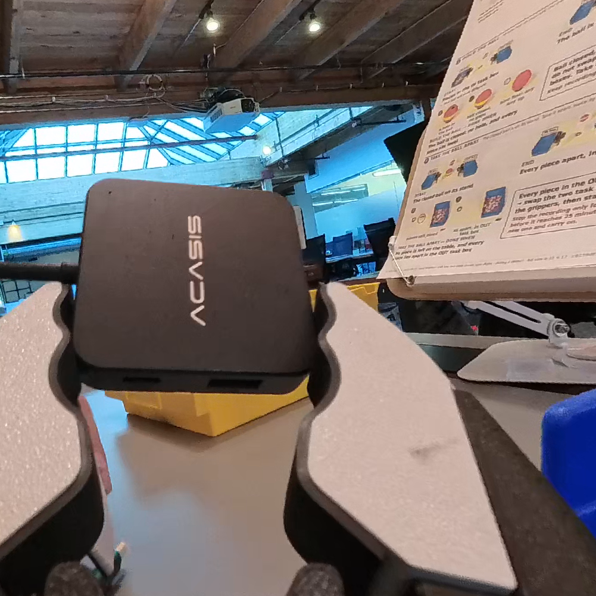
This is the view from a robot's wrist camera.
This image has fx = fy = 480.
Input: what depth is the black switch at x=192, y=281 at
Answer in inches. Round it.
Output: 5 in
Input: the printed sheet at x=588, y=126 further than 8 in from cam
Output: yes
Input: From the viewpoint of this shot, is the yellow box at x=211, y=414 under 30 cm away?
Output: no
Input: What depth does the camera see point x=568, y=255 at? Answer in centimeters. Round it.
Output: 41 cm
